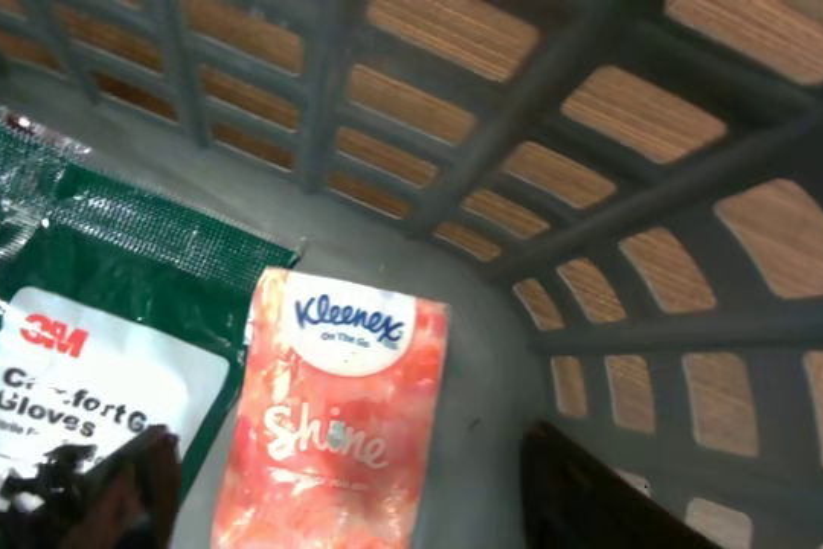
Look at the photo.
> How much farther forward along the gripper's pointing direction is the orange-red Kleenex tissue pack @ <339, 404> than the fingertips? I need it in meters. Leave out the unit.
0.030
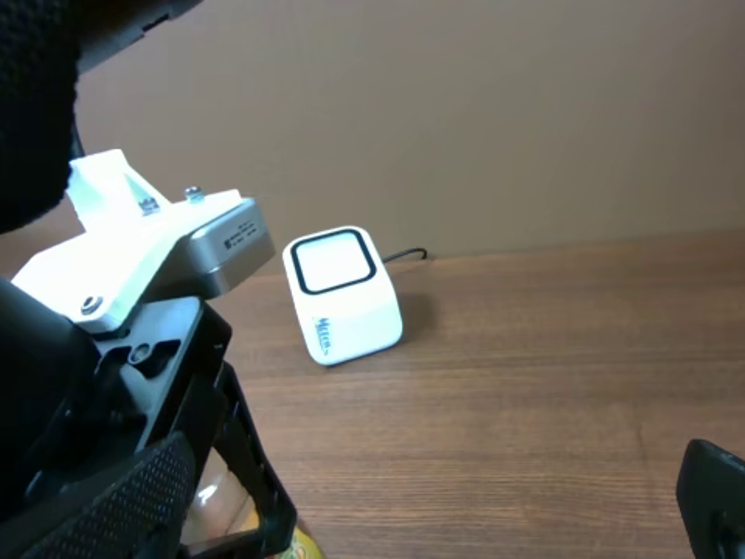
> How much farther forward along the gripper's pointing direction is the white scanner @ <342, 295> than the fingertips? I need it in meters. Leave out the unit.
0.332
